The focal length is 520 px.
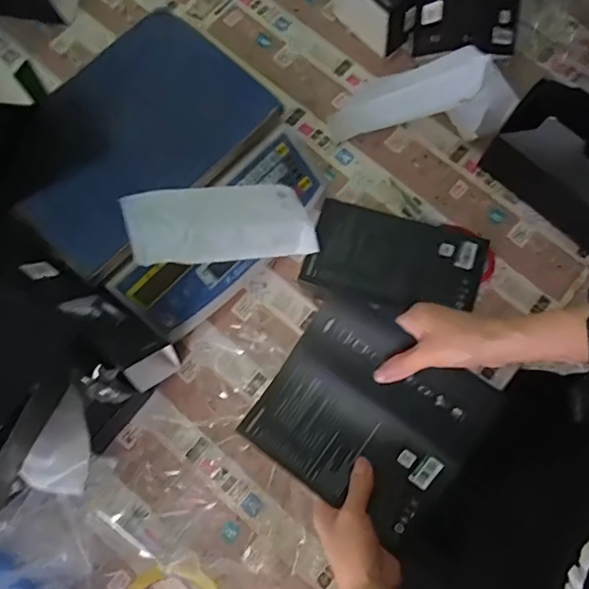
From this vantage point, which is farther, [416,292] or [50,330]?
[416,292]

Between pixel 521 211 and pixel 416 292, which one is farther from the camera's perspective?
pixel 521 211

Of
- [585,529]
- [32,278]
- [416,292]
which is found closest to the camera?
[585,529]

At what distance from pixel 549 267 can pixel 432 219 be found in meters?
0.15

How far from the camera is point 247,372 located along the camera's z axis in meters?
0.59

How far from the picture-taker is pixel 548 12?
71.5 cm

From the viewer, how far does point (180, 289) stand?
56.3 centimetres

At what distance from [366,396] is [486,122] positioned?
0.41 meters

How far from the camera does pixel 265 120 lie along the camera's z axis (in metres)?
0.55

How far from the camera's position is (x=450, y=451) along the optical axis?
450 mm

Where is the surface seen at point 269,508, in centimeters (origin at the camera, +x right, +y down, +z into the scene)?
(-2.8, 23.3, 56.3)

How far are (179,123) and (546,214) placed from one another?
0.45 metres

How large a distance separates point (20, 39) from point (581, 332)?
2.522 ft

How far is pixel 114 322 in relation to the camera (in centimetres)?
49.5

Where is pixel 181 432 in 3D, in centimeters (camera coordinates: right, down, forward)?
(-12.6, 15.4, 57.7)

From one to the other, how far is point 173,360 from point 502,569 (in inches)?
15.16

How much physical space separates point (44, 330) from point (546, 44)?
2.391 feet

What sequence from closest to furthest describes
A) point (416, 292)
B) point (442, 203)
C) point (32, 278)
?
point (32, 278) → point (416, 292) → point (442, 203)

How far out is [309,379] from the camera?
1.575 feet

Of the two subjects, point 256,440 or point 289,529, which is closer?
point 256,440

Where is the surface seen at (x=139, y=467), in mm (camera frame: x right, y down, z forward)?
(-170, 190, 567)

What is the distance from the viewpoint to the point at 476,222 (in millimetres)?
645

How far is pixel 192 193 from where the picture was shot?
499mm
